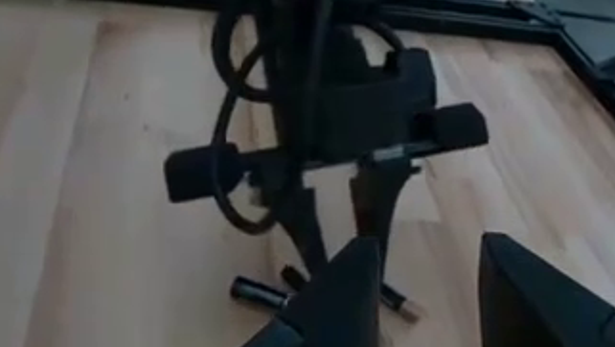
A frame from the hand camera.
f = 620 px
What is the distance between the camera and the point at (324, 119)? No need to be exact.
12 inches

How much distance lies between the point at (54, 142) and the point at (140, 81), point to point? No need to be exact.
4 inches

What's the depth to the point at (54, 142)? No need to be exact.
18 inches

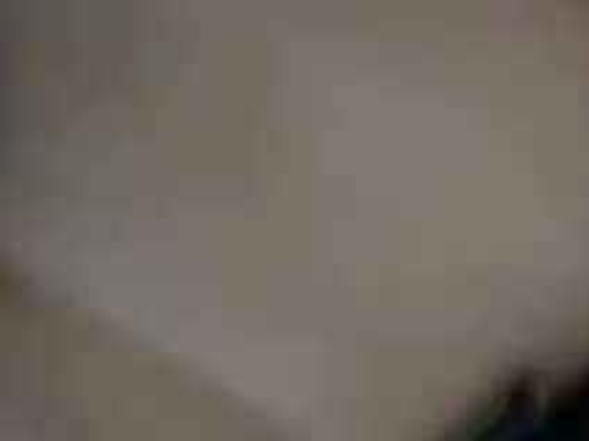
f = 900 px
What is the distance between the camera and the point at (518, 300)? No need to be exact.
9 inches

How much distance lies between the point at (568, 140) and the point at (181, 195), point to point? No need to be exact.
4 inches

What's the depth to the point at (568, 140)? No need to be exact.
8 inches

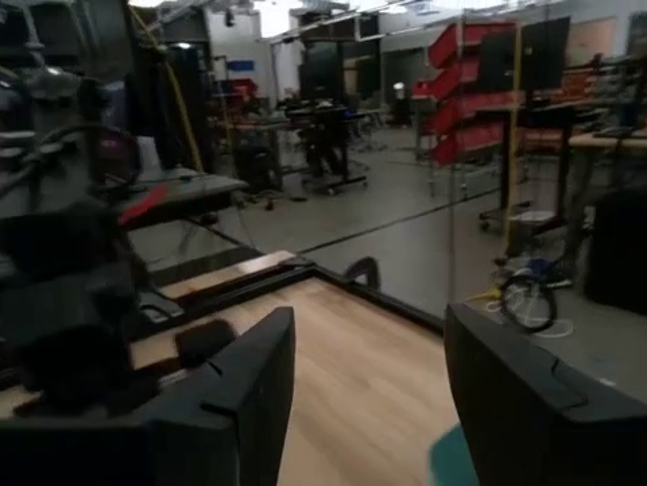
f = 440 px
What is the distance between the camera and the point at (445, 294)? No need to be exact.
102 inches

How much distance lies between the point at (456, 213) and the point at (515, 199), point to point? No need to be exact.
25 inches

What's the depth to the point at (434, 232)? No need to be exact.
140 inches

